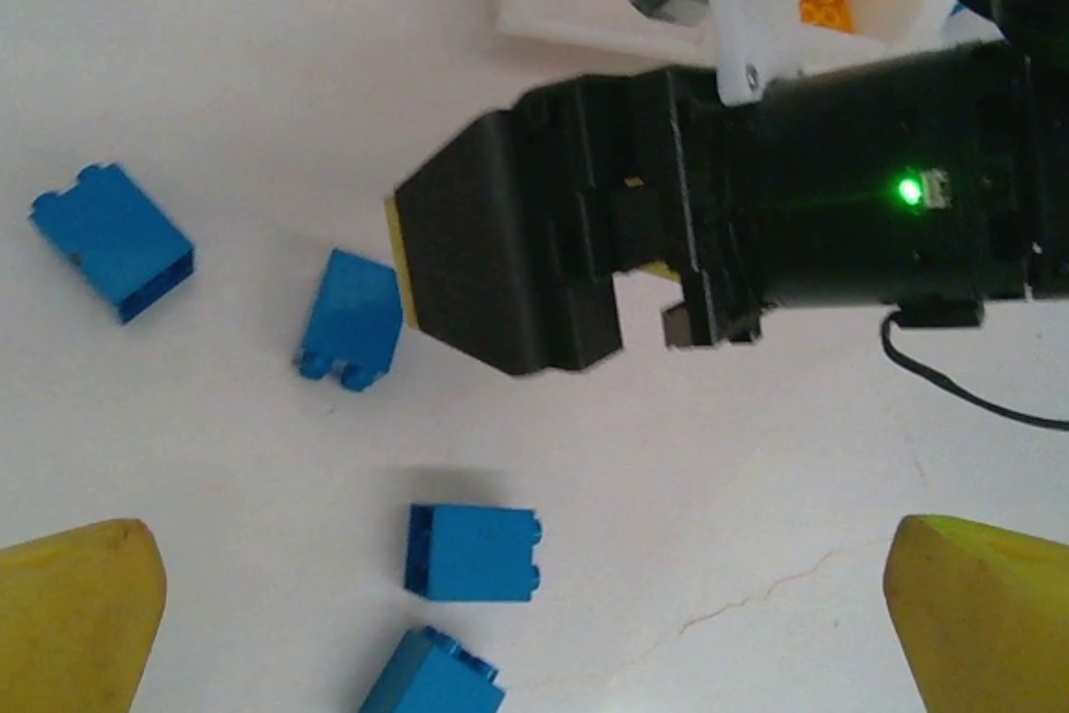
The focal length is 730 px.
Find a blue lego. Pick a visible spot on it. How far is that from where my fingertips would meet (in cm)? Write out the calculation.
Where the fingertips would meet: pixel (522, 555), depth ≈ 9.4 cm
Blue lego: pixel (100, 222), depth ≈ 23.1 cm
Ahead = object depth - fingertip depth = 23.1 - 9.4 = 13.7 cm
Right of the fingertips ≈ -13.3 cm
Down from the fingertips ≈ -5.5 cm
Total distance = √(ahead² + right² + down²) = √(13.7² + (-13.3)² + (-5.5)²) = 19.9 cm
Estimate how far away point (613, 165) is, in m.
0.15
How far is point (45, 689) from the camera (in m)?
0.07
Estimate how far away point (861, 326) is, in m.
0.39
